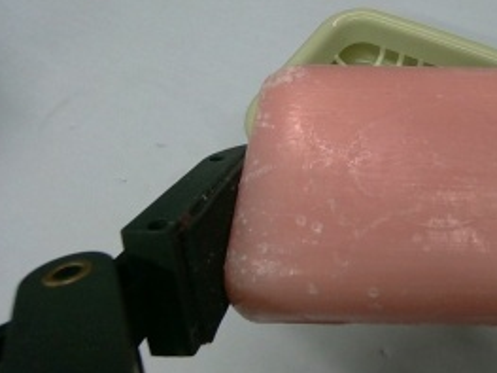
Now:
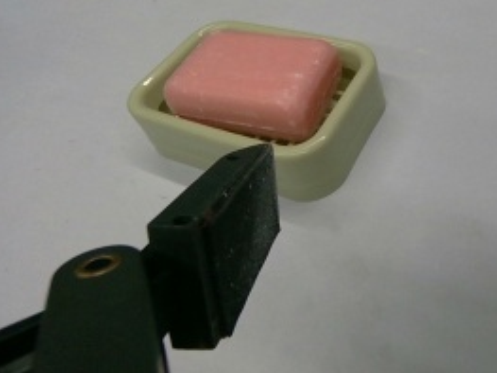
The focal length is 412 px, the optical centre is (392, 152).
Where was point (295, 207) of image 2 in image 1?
hidden
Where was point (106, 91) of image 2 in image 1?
[198, 77]
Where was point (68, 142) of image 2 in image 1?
[156, 146]
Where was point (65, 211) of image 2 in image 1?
hidden
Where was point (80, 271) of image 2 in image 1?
on the gripper
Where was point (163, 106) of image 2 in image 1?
hidden
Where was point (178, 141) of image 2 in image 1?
hidden
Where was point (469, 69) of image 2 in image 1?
out of view
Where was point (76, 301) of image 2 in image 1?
on the gripper
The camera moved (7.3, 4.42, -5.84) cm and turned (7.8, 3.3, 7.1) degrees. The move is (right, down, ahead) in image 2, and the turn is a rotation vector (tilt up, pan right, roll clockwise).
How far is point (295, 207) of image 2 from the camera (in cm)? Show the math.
Same point in image 1: hidden, so can't triangulate
Depth by eye ≈ 20.1 cm
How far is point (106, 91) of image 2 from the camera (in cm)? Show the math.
Same point in image 1: (198, 77)
Lens distortion: small
With the camera's turn undone = (198, 77) rotated by (-7.8, -3.3, -7.1) degrees = (166, 159)
Parallax in y = 159 - 91 = 68 px
Pixels from centre = 159 - 152 = 7 px
Depth = (focal length · move down - pixels from centre · move ahead) / parallax = (412 · 4.42 - 7 · (-5.84)) / 68 = (1821.04 - (-40.88)) / 68 = 1861.92 / 68 = 27.4 cm
